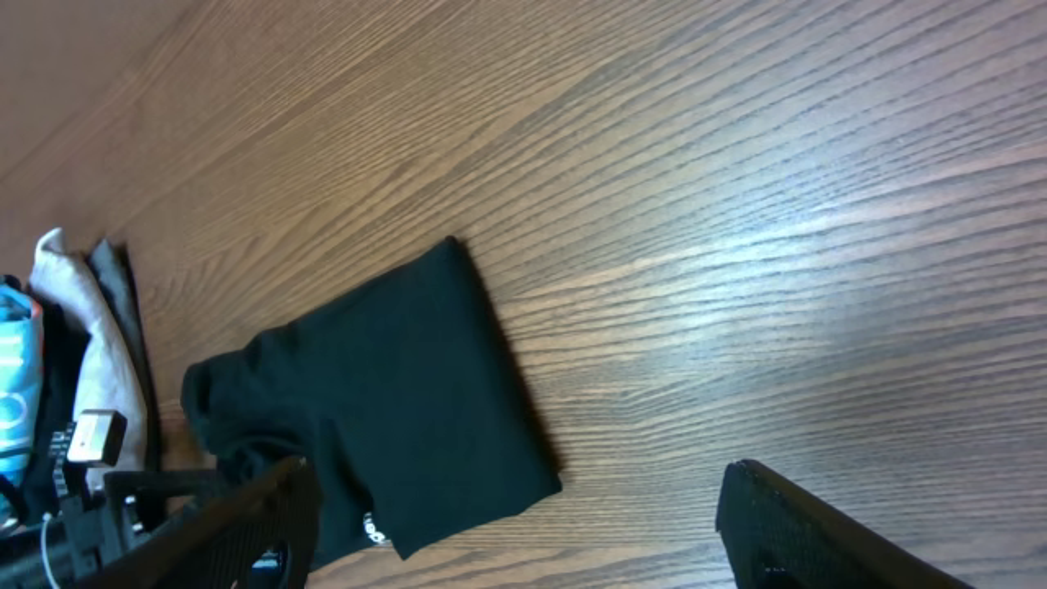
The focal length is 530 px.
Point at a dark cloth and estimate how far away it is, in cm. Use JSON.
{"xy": [377, 386], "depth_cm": 38.5}
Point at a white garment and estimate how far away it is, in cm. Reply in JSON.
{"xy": [62, 285], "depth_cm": 54.7}
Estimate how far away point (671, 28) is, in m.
0.299
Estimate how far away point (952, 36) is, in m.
0.238
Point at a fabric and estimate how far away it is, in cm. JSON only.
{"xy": [107, 260], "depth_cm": 57.1}
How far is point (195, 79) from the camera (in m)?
0.525
